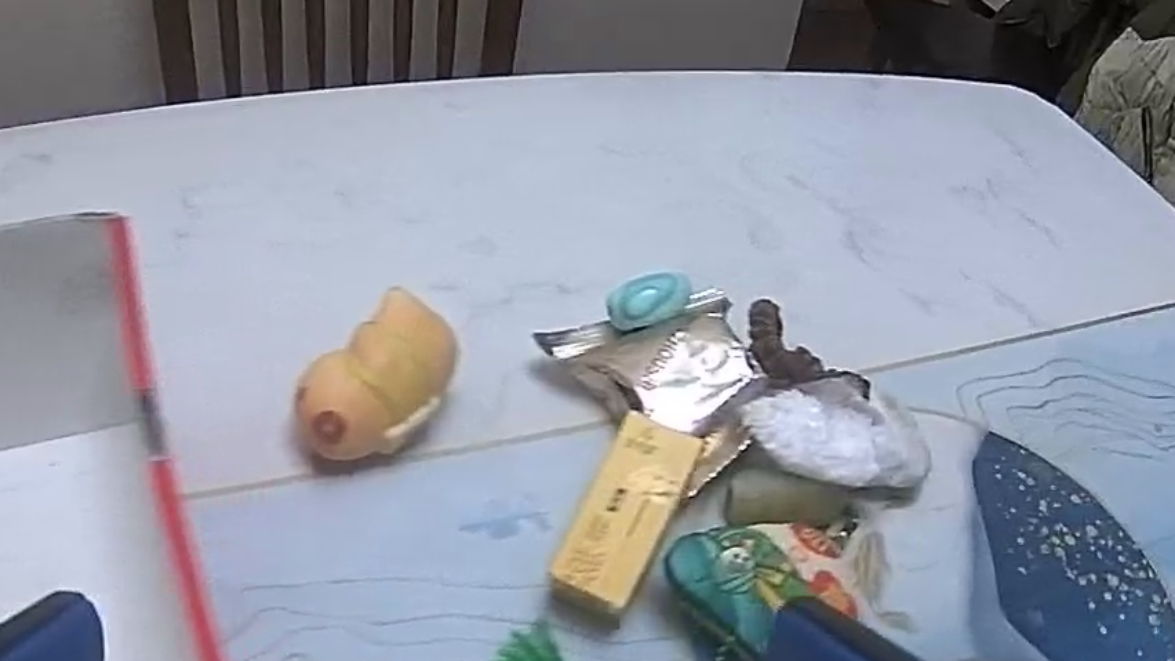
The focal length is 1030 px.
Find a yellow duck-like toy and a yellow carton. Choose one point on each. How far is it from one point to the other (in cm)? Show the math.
Yellow duck-like toy: at (375, 377), depth ≈ 41.3 cm
Yellow carton: at (624, 515), depth ≈ 37.3 cm
Gap in the image plane ≈ 10.6 cm
Depth gap = 41.3 − 37.3 = 4.0 cm
Distance = √(gap in the image plane² + depth gap²) = √(10.6² + 4.0²) = 11.3 cm
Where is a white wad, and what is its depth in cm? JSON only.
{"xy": [837, 439], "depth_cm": 40.5}
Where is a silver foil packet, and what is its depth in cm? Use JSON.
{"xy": [672, 370], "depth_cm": 43.3}
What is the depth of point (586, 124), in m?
0.65
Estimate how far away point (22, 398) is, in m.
0.41
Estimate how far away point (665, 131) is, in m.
0.65
